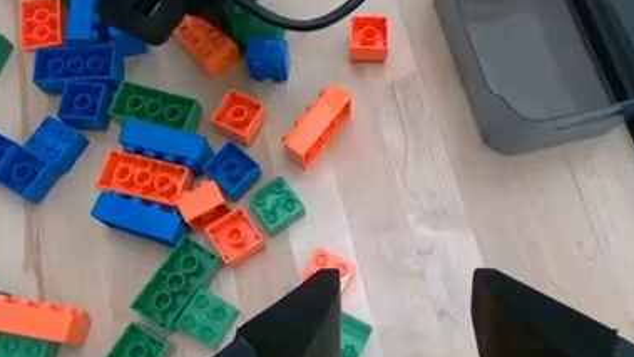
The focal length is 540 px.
Operator: Which half of the frame is the better place to drop a tool that must not touch the grey bin at (562, 46), right or left?
Robot: left
Operator: Within the frame, could more equal-width items be lined up side by side to the right of the grey bin at (562, 46) than to its left?
Robot: no
